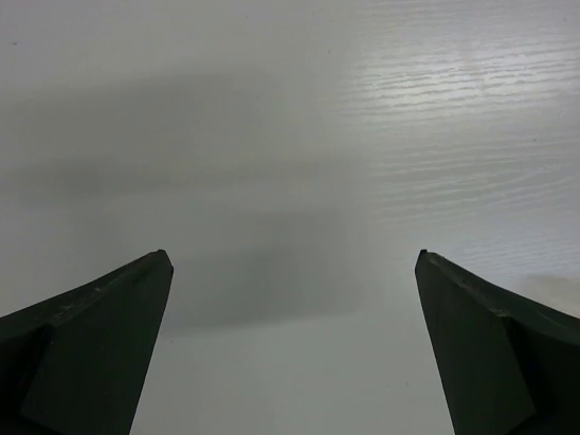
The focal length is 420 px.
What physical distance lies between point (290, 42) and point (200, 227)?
0.357 feet

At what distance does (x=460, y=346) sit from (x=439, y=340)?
17 millimetres

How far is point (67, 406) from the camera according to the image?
0.091 m

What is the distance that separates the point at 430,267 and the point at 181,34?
0.540 ft

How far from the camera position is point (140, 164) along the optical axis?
22.5 cm

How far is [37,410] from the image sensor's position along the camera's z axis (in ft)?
0.268

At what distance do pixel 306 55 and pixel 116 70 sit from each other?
0.318 ft

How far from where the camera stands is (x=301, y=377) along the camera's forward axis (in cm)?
25.5

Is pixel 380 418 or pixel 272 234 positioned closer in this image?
pixel 272 234

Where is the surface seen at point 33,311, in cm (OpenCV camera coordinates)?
(-5.7, 2.1, 9.5)

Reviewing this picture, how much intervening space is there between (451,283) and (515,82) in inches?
5.74

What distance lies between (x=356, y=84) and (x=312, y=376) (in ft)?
0.566

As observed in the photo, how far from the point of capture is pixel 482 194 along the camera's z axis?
22.1cm

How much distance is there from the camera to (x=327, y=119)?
0.215 meters

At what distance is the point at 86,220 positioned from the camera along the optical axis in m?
0.235

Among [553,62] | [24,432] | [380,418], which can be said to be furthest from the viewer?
[380,418]

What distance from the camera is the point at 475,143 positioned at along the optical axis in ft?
0.704

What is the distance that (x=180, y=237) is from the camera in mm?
235

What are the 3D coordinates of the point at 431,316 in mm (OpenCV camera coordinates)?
(46, 33, 134)

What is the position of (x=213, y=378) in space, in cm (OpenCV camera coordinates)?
(-4.7, 9.9, 25.8)

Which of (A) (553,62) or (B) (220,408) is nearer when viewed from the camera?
(A) (553,62)

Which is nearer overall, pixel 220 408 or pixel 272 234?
pixel 272 234

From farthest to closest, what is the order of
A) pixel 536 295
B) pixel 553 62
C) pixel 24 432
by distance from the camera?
pixel 536 295
pixel 553 62
pixel 24 432
